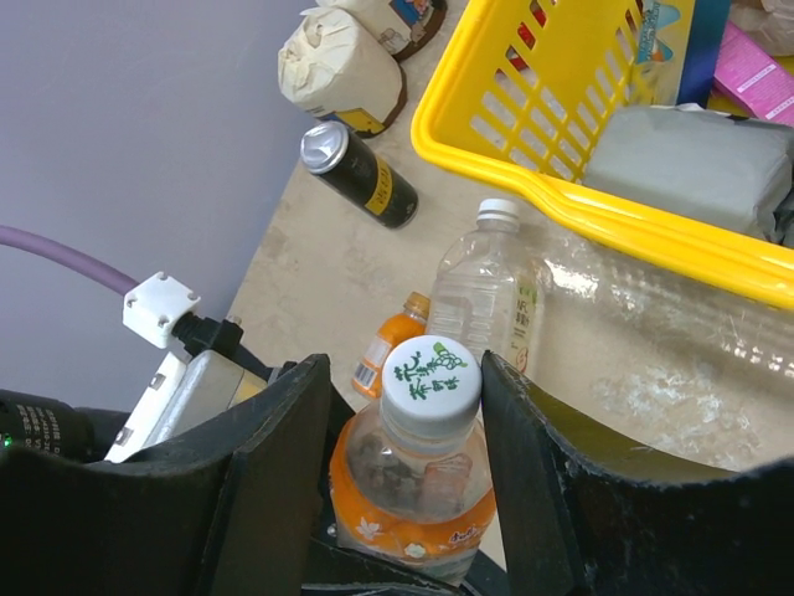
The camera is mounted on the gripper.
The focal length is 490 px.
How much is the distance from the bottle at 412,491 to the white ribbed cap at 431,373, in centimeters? Close to 5.2 centimeters.
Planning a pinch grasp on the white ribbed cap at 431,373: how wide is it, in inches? Probably around 1.0 inches.
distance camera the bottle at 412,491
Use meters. The depth is 0.163 meters.
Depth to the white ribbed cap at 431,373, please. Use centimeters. The camera is 13.6 centimeters from the white ribbed cap at 431,373.
